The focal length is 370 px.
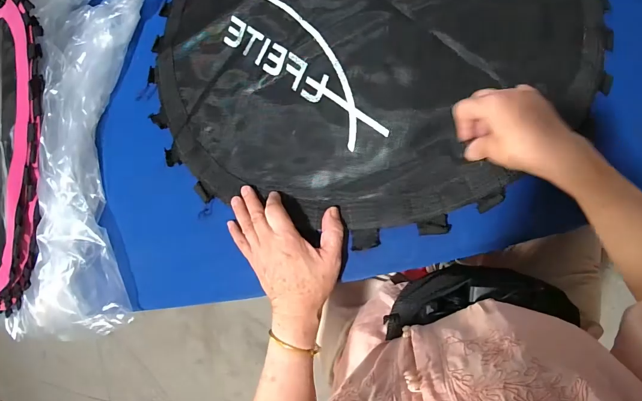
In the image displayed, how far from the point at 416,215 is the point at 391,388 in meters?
0.214

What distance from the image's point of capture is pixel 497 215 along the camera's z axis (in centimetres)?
39.0

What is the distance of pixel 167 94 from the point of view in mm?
540

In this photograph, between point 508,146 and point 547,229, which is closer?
point 508,146

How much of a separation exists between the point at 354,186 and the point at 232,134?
0.627 feet

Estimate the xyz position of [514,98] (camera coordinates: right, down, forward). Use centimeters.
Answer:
(18.6, -10.1, 31.7)

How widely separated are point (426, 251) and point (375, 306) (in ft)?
0.549

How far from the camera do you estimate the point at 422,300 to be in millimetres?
440

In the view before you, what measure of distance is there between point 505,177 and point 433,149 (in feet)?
0.304

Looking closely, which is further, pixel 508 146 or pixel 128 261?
pixel 128 261

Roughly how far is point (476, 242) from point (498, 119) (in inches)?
5.81

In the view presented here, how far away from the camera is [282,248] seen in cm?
42.0

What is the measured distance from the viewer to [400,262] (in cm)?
42.4

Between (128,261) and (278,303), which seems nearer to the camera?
(278,303)

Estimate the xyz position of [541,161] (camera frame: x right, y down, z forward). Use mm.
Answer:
(203, -36, 300)

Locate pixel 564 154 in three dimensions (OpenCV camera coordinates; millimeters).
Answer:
(220, -41, 283)

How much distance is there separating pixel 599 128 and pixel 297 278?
0.422 metres

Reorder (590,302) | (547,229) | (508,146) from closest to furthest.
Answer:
(508,146), (547,229), (590,302)

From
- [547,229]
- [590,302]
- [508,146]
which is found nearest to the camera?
[508,146]

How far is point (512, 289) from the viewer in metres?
0.369

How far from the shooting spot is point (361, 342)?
1.647ft

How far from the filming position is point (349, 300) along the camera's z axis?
0.576 meters

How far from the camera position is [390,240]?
16.79 inches
